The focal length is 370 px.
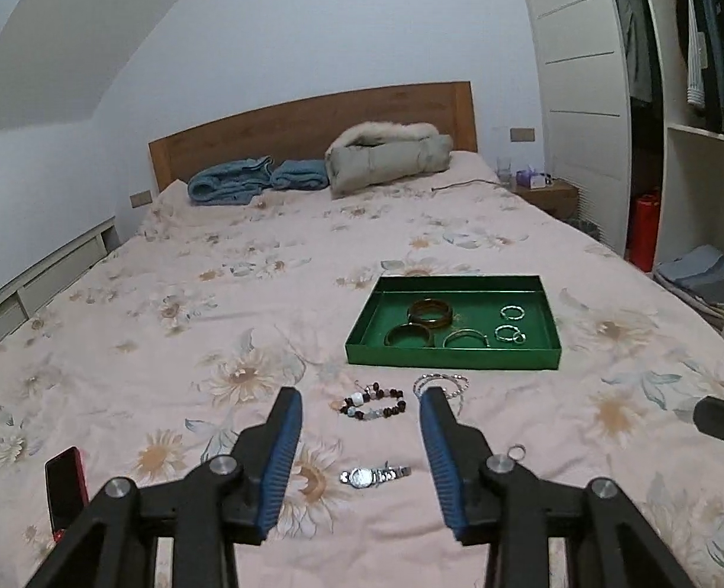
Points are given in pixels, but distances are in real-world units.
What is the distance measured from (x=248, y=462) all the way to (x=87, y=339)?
34.98 inches

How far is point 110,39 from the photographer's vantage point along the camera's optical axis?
1275 mm

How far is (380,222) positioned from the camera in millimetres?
1113

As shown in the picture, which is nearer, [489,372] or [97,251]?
[489,372]

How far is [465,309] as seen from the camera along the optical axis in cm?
60.0

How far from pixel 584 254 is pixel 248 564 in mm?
843

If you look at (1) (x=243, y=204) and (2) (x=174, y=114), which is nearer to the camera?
(1) (x=243, y=204)

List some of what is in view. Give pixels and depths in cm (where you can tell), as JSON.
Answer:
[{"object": "single ring", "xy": [515, 453]}, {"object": "silver chain", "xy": [441, 382]}, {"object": "wristwatch", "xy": [374, 475], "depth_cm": 34.2}, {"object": "nightstand", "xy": [547, 191], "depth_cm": 163.4}, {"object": "open wardrobe", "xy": [710, 150]}, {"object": "red phone", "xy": [66, 487]}]

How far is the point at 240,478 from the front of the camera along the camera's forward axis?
0.074 m

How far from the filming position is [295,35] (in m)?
1.596

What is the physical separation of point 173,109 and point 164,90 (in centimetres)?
14.1

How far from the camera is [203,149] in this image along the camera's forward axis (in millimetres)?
1820

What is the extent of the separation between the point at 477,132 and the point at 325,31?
1.027 meters

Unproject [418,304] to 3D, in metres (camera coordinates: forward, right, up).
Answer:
(0.618, 0.097, -0.019)

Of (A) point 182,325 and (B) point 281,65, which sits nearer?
(A) point 182,325

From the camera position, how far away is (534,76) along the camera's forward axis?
1707 millimetres

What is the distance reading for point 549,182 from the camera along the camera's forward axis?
5.711ft

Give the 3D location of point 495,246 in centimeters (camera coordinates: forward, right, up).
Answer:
(83.2, 32.1, 11.4)
